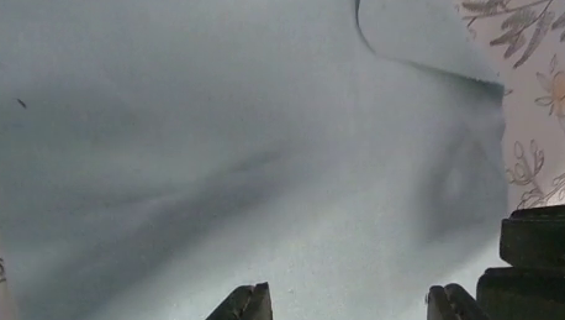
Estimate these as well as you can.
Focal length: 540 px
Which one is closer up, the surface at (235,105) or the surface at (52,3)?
the surface at (52,3)

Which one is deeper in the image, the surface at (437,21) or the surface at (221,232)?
the surface at (437,21)

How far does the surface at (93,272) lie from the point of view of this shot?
4.3 inches

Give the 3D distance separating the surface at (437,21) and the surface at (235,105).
2.7 inches

